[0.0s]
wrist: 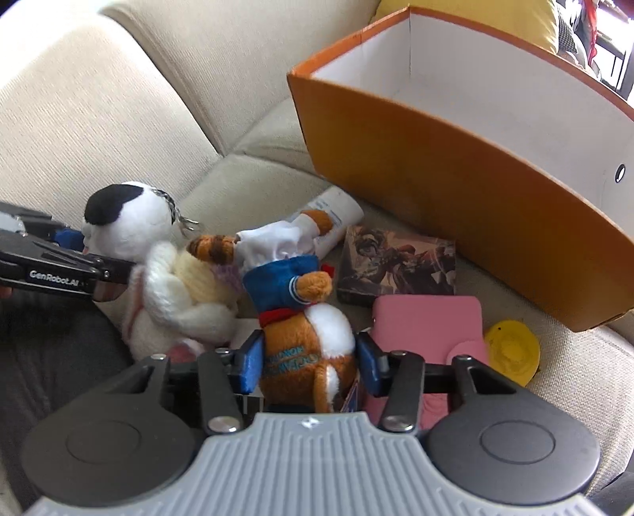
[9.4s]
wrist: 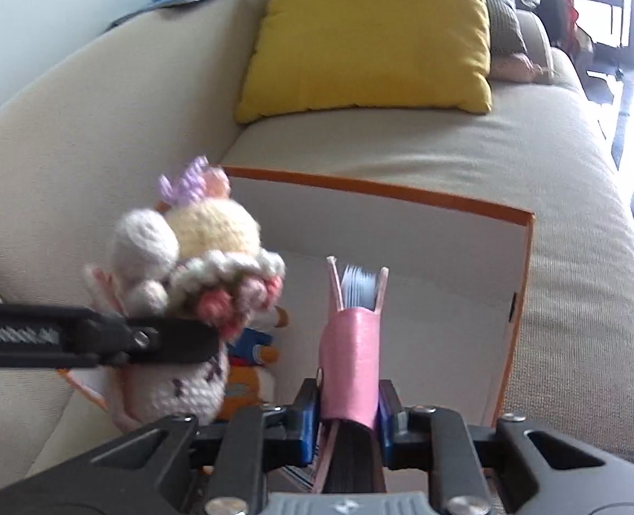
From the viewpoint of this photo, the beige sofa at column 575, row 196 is 42.9 centimeters away.
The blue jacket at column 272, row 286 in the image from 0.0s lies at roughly 13.4 centimeters from the camera.
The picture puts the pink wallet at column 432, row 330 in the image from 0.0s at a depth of 16.7 centimeters.
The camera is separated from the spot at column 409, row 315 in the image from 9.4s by 34.9 centimeters.
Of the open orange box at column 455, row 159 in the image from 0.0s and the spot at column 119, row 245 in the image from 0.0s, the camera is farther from the spot at column 119, row 245 in the image from 0.0s.
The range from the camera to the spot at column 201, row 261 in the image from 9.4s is 16.8 centimeters.
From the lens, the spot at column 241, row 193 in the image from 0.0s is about 31.5 centimeters away.
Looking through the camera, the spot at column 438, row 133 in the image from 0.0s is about 14.1 centimeters away.
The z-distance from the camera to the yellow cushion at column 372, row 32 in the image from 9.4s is 62.3 centimeters.
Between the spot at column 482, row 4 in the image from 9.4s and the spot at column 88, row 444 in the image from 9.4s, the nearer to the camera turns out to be the spot at column 88, row 444 in the image from 9.4s.
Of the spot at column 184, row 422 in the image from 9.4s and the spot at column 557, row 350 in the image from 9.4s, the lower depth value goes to the spot at column 184, row 422 in the image from 9.4s.
